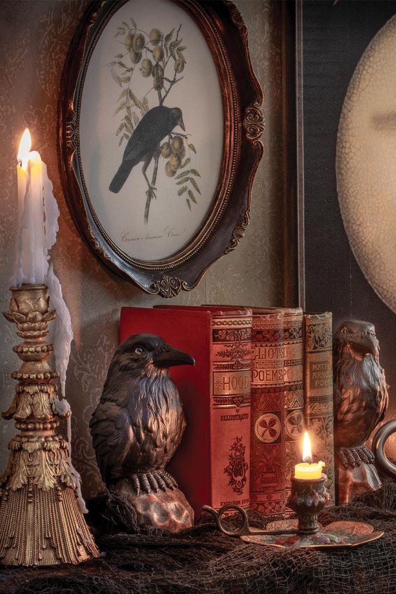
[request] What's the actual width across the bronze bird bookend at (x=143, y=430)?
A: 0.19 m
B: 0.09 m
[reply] B
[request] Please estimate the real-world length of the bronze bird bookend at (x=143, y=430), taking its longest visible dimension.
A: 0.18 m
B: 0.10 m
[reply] A
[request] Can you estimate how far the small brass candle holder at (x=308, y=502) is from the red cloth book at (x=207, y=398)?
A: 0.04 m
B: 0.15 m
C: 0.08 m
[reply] B
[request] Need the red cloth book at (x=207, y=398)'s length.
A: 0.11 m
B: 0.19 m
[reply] B
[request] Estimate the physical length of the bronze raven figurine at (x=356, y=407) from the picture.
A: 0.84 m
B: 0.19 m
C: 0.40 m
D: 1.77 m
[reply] B
